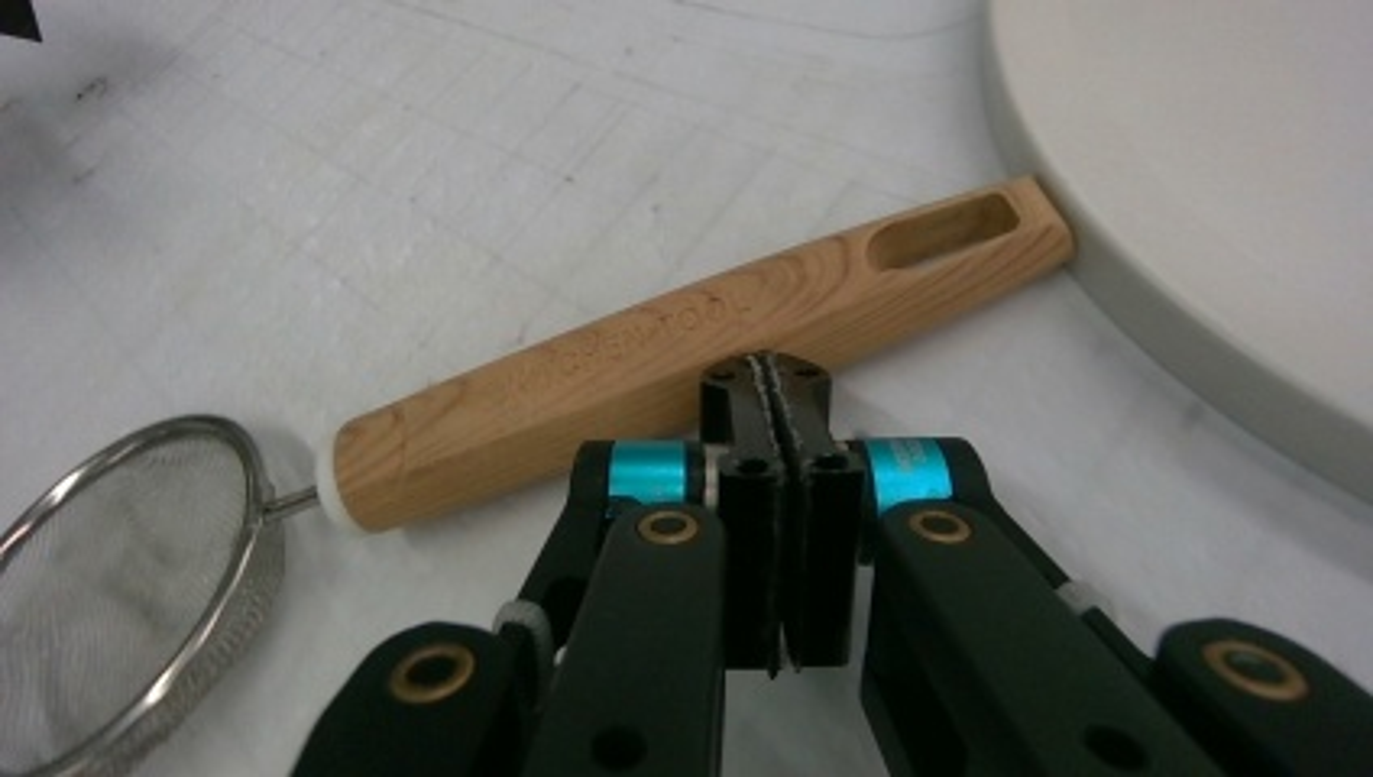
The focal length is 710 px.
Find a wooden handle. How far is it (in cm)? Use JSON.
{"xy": [827, 299], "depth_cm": 10.6}
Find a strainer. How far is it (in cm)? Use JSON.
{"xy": [140, 555], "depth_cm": 14.4}
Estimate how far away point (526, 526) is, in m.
0.119
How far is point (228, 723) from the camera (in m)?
0.119
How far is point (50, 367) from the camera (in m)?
0.186
